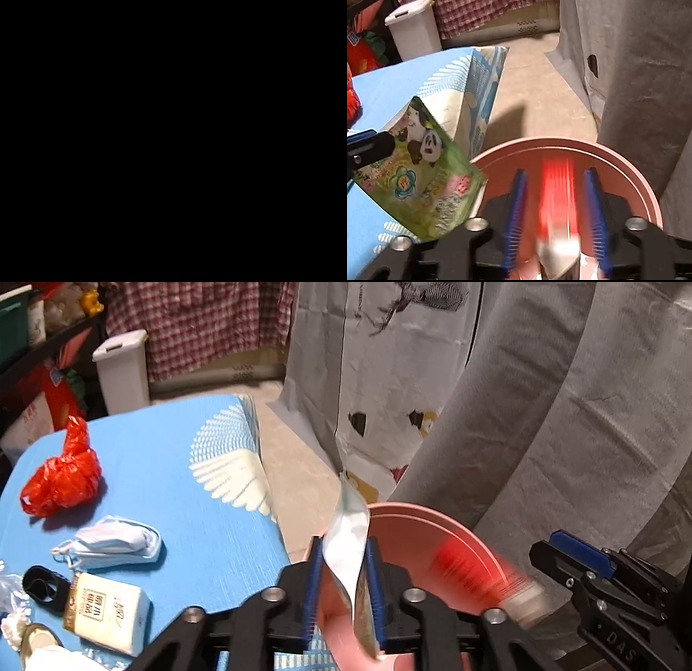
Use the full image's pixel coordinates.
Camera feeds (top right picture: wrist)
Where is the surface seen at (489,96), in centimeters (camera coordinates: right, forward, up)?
(-6.3, 53.5, 9.1)

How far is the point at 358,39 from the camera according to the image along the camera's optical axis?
2.792 ft

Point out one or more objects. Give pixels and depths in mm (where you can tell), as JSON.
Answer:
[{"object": "pink basin", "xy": [632, 184], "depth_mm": 274}, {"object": "red box", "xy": [559, 209]}]

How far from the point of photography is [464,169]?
0.804ft

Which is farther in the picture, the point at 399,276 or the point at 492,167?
the point at 492,167

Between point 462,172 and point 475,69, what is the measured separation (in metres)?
0.304

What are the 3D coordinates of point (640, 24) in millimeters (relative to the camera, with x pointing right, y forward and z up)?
(126, 227, 121)

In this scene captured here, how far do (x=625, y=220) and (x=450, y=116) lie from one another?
1.036 feet

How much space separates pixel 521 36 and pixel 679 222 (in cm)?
123.2

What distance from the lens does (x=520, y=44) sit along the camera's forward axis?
122.9 centimetres

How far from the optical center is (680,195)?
0.269 meters

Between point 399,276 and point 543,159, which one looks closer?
point 399,276

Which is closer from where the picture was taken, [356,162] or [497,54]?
[356,162]

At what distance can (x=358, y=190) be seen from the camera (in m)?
0.278

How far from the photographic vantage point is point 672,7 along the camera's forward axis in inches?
7.43

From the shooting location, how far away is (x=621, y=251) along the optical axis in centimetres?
6.9

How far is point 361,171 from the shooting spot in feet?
0.524

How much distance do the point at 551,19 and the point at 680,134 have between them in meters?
1.142
